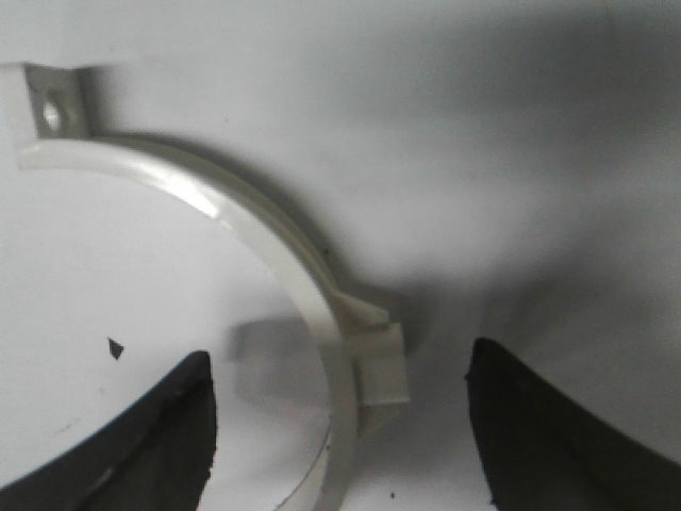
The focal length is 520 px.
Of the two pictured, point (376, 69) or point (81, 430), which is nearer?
point (376, 69)

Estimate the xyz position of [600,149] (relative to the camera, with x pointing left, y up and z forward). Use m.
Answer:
(-0.061, 0.022, 0.123)

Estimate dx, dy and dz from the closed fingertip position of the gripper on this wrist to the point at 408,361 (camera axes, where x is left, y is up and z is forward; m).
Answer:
(-0.015, 0.001, 0.019)

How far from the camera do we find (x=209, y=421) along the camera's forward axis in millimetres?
106

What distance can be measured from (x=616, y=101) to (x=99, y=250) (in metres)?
0.130

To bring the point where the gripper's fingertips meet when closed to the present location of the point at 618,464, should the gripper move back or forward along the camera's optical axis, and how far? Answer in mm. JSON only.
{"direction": "back", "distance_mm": 48}

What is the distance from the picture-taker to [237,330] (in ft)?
0.447

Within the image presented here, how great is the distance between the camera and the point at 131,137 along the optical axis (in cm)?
12.6

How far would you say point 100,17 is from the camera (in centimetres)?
12.1

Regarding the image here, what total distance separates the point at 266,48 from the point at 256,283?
0.056 meters

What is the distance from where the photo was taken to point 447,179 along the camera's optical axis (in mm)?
126

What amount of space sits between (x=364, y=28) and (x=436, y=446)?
0.107 meters

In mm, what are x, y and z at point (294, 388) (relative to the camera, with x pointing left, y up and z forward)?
(11, -38, 138)

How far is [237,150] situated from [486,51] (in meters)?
0.062

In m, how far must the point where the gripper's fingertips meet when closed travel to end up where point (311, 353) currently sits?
0.022

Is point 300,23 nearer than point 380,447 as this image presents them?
Yes

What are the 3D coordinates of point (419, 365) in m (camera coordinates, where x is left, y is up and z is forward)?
(-0.021, -0.032, 0.136)

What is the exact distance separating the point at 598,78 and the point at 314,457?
118 mm

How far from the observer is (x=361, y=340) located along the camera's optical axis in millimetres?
119

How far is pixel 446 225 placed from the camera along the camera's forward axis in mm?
128

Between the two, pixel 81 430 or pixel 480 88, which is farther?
pixel 81 430

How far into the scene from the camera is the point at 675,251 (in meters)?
0.127

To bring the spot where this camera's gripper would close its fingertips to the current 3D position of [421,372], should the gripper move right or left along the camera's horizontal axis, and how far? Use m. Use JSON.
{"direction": "right", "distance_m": 0.019}

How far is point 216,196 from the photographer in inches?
4.26

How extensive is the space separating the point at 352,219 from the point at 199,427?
5.8 cm
